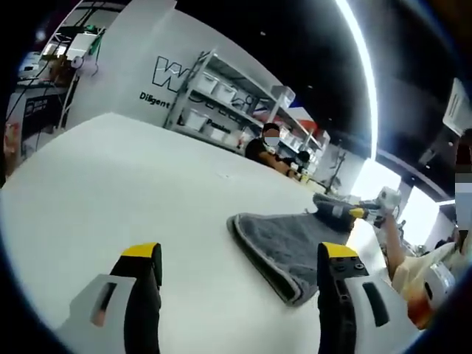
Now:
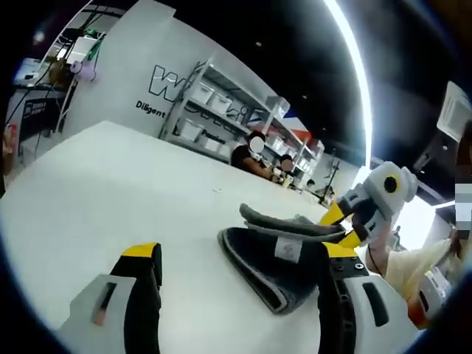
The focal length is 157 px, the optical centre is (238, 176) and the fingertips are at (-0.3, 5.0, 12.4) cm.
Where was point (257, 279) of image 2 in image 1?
[269, 268]
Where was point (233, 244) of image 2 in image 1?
[244, 230]
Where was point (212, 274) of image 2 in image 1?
[222, 263]
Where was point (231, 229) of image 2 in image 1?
[243, 215]
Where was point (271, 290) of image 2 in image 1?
[284, 279]
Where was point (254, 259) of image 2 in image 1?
[266, 245]
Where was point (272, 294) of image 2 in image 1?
[285, 284]
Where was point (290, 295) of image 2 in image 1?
[304, 284]
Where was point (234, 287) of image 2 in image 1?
[245, 276]
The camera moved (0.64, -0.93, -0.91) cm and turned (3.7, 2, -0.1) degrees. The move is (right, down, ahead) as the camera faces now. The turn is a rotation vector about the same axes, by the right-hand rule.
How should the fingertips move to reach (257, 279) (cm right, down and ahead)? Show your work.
Same point in image 1: (269, 268)
Lens distortion: too large to triangulate
Depth by eye: about 15.5 cm
Right of the camera: about 2.2 cm
Down from the camera: about 12.1 cm
From the fingertips = (right, down, depth) - fingertips = (2.2, 12.1, 15.5) - (-0.3, 5.0, 12.4) = (2.5, 7.1, 3.1) cm
If I closed now, would that point be between the fingertips? no
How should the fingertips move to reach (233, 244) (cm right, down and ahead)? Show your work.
Same point in image 1: (244, 230)
Lens distortion: small
Corrected for the turn = (244, 230) rotated by (-3.7, -2, 0.1) degrees = (238, 242)
Shift in x = 238 - 233 = 5 px, too small to triangulate
Depth by eye: about 20.4 cm
Right of the camera: about -0.7 cm
Down from the camera: about 9.4 cm
From the fingertips = (right, down, depth) - fingertips = (-0.7, 9.4, 20.4) - (-0.3, 5.0, 12.4) = (-0.4, 4.4, 8.0) cm
If I closed now, would that point be between the fingertips? no
